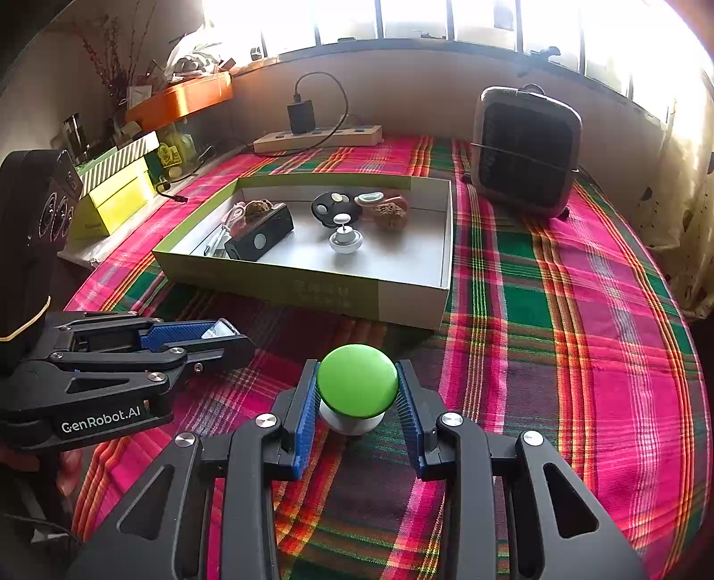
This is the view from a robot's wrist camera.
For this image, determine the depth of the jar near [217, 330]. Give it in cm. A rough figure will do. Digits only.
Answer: 14
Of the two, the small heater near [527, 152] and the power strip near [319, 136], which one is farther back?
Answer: power strip
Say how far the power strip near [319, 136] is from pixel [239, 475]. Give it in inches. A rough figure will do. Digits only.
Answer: 20
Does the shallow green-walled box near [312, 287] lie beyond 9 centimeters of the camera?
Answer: Yes.
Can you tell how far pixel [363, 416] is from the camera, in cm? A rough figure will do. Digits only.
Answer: 10
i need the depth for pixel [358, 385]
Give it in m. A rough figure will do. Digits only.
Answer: 0.11
